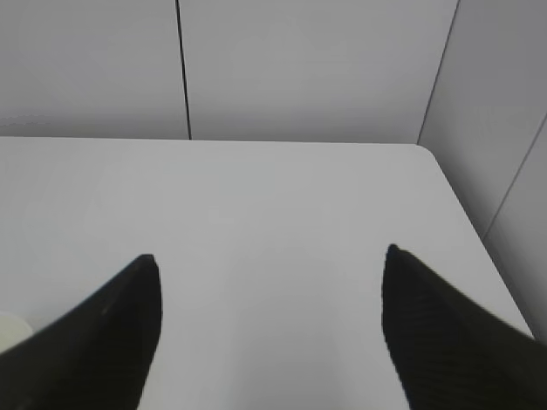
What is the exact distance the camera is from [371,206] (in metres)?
0.534

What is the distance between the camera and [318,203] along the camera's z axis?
53.5 centimetres

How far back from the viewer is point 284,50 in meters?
0.608

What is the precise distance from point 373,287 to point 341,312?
47mm

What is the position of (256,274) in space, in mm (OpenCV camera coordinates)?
(-18, 73, 452)

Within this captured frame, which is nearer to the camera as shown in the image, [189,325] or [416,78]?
[189,325]

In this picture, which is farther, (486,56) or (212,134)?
(212,134)

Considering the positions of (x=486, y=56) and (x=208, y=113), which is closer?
(x=486, y=56)

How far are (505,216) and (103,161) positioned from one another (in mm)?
520

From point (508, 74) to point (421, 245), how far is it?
0.744 feet

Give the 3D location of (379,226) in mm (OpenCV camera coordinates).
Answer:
(125, 25, 508)

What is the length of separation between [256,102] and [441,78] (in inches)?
11.14

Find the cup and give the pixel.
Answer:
(9,327)

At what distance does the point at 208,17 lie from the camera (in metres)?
0.569

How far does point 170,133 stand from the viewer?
0.687 meters

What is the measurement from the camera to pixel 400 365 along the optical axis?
0.360 feet

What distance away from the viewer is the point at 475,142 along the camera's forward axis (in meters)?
0.571

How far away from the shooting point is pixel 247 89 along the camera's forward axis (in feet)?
2.114
